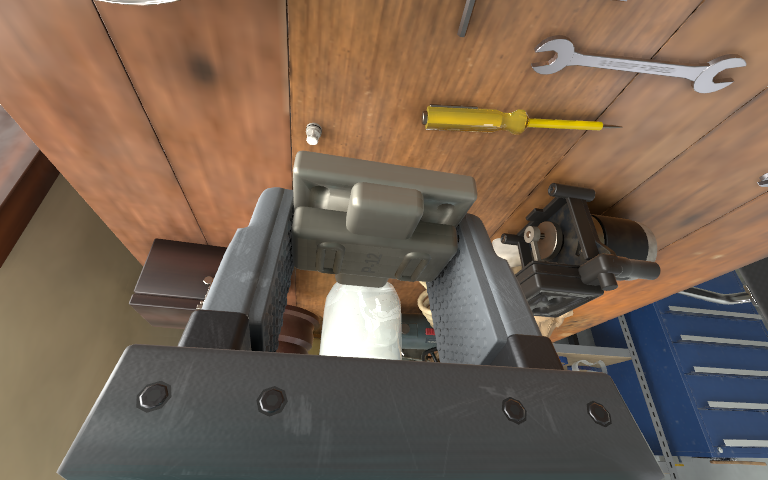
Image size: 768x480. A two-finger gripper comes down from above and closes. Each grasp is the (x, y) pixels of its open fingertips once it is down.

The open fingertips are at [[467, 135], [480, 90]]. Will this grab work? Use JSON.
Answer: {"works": true}

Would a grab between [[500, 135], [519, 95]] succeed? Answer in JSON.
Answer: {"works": true}

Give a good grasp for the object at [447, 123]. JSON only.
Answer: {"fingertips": [[509, 138], [530, 93]]}

